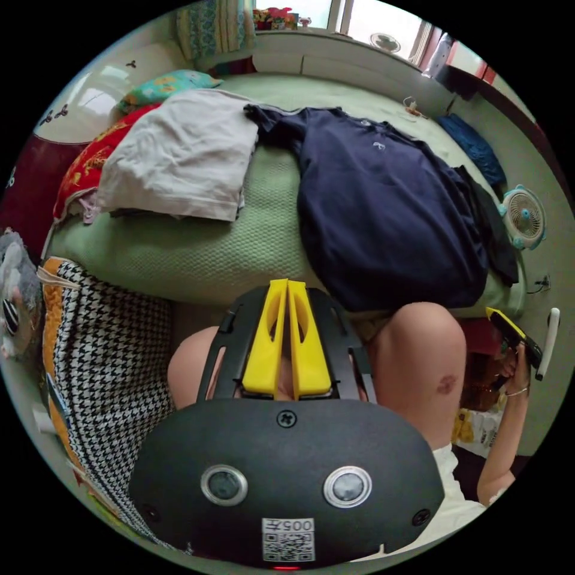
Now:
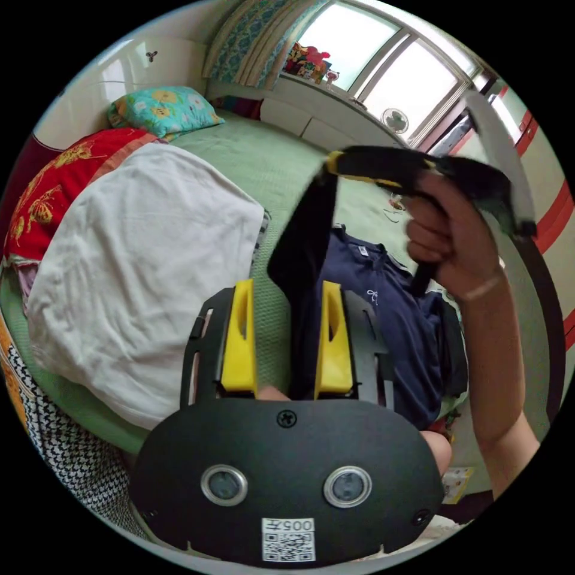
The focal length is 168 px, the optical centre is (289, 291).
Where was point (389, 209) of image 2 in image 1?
[404, 113]
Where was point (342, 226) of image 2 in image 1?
[338, 108]
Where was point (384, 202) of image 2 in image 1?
[398, 108]
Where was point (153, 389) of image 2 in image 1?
[187, 178]
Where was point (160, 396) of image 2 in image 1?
[190, 182]
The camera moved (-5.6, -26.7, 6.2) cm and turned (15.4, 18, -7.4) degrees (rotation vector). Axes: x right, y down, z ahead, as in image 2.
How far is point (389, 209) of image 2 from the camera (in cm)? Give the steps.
Same point in image 1: (404, 113)
Lens distortion: too large to triangulate
Depth ≈ 91.3 cm
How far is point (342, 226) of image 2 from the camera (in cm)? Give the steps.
Same point in image 1: (338, 108)
Lens distortion: too large to triangulate
Depth ≈ 43.2 cm
